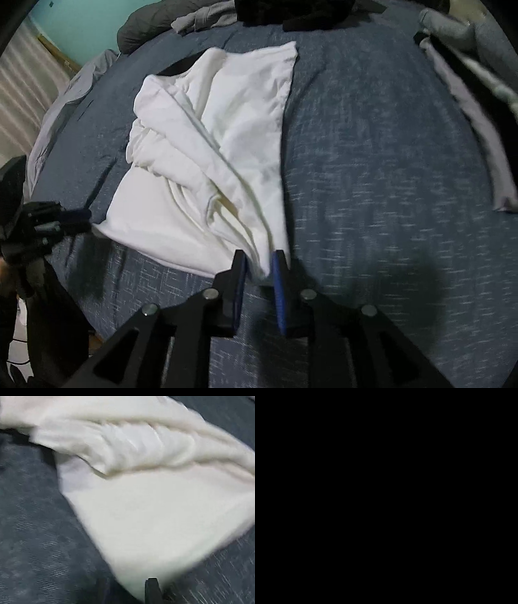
The distance from the camera to the white garment @ (143, 469) is 20 centimeters.
The distance from the camera to pixel (82, 483) is 19 centimeters.
The distance from the camera to pixel (10, 577) is 14 centimeters.
The distance from the camera to pixel (102, 404) is 21 centimeters.
The distance from the camera to pixel (173, 458) is 20 centimeters.
The distance from the camera to pixel (106, 466) is 19 centimeters.
The real-world distance between pixel (82, 483) and the white garment @ (143, 469) is approximately 6 centimeters.
The z-distance from the camera to pixel (70, 438) is 18 centimeters.
